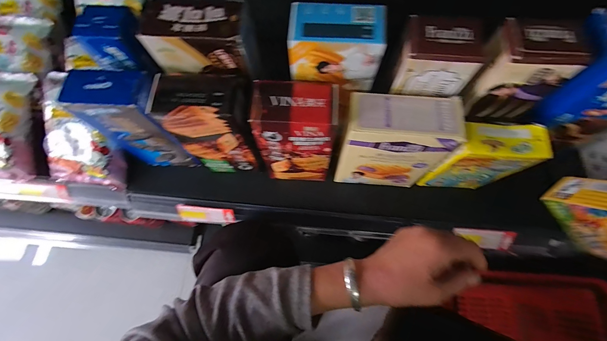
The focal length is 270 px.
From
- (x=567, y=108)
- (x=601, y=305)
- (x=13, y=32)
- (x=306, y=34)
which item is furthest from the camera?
(x=601, y=305)

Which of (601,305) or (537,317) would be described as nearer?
(601,305)

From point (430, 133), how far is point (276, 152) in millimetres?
182

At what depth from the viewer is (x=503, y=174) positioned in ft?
1.211

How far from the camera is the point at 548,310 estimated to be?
63.8 centimetres

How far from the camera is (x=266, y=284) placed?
0.312 metres

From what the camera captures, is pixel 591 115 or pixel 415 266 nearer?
pixel 415 266

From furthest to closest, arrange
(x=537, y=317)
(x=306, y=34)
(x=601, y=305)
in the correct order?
(x=537, y=317), (x=601, y=305), (x=306, y=34)

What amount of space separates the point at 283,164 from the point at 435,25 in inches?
9.38

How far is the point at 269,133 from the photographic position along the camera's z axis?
0.305m

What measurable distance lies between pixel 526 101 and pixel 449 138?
4.77 inches

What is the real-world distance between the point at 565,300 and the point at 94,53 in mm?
987

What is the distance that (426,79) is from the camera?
29.4 cm

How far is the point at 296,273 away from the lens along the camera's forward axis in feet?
1.034

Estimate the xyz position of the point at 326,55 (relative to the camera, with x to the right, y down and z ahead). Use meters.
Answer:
(0.024, -0.118, 0.280)

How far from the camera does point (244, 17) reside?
292 mm

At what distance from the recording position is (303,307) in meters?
0.290

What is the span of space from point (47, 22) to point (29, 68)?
0.276ft

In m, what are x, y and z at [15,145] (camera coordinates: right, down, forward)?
(-0.465, -0.040, 0.442)

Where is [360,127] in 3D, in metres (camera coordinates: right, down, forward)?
(0.062, -0.046, 0.294)

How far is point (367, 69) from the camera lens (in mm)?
294

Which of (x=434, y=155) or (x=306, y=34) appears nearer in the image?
(x=306, y=34)

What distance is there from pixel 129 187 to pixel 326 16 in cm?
40.8
